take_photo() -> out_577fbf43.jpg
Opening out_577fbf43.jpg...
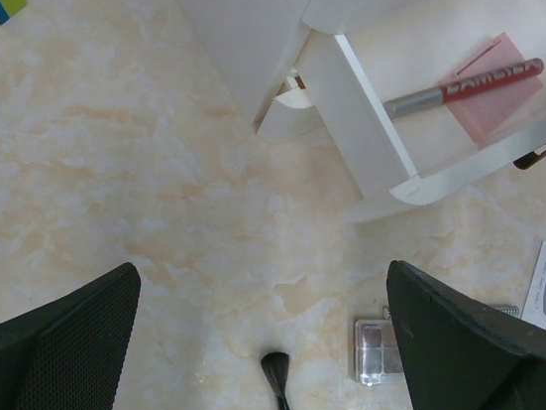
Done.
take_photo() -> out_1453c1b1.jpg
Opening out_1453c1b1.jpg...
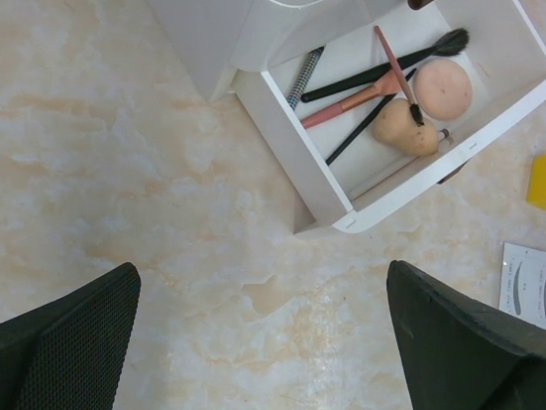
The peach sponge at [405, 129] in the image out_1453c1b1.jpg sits 34.6 centimetres from the camera.
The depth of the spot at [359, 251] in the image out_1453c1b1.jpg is 37.5 centimetres.
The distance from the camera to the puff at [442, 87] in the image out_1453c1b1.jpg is 39.7 centimetres.
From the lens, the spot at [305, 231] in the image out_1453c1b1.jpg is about 34.6 centimetres away.
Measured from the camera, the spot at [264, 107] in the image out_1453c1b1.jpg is 31.9 centimetres away.
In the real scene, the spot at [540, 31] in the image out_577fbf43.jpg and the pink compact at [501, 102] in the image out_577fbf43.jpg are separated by 8.8 centimetres, point to point.
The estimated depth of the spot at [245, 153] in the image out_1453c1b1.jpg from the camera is 35.7 centimetres.
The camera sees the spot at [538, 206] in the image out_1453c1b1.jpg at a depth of 43.7 centimetres.
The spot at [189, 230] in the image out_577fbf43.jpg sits 34.6 centimetres from the camera.
